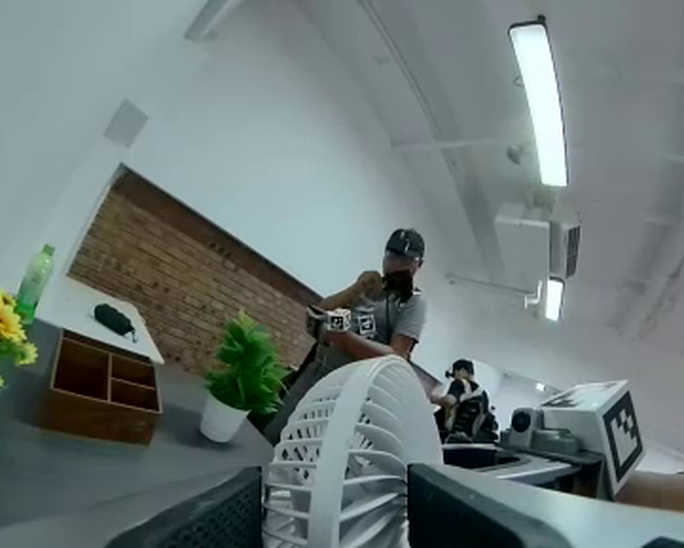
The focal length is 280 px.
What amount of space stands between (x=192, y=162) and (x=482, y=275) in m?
4.159

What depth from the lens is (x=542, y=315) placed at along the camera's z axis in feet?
13.566

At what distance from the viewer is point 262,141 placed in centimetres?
217.5

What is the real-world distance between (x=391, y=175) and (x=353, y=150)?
585 mm

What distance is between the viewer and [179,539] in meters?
0.042

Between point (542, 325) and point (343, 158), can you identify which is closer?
point (343, 158)

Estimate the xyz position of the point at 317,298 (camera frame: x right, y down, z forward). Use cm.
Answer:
(-24.3, 23.9, 284.2)

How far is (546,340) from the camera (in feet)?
14.201

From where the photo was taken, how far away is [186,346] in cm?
205.9

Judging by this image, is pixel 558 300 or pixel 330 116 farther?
pixel 558 300

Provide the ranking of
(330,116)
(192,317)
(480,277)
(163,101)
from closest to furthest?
(163,101)
(192,317)
(330,116)
(480,277)

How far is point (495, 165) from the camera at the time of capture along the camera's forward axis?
109.88 inches

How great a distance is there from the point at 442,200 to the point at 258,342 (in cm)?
336.5

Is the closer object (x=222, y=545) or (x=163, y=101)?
(x=222, y=545)

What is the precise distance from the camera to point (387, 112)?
9.218ft

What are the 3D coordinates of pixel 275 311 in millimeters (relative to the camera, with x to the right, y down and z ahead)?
(-603, 334, 2575)

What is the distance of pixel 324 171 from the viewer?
260.8 centimetres

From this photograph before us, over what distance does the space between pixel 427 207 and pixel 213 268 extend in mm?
2729

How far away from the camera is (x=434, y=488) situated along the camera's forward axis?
0.213ft

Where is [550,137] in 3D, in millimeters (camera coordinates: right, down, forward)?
(1488, -1061, 1824)

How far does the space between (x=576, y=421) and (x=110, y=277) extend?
7.436ft

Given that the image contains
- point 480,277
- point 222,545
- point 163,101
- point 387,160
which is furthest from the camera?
point 480,277

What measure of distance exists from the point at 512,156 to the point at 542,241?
0.995 m
